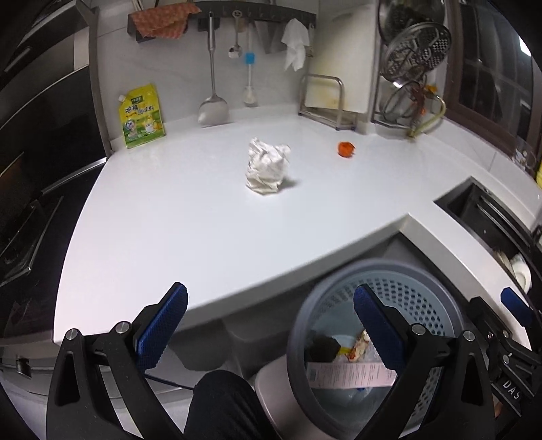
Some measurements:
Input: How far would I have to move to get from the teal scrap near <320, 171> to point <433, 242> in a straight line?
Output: not in frame
Input: Depth estimate for point <412, 280>, please.
Output: roughly 27.1 centimeters
Input: What is the depth value of point <228, 77>?
Output: roughly 52.4 centimeters
Input: Do you have the crumpled white paper ball in sight?
Output: yes
Input: farther from camera: point <248, 99> or the small orange scrap?
Output: point <248, 99>
Input: Range to the yellow-green pouch?
Output: roughly 46.1 centimeters
Input: Compute the depth of the white counter near <189, 231> in camera coordinates.
Output: roughly 22.7 centimeters
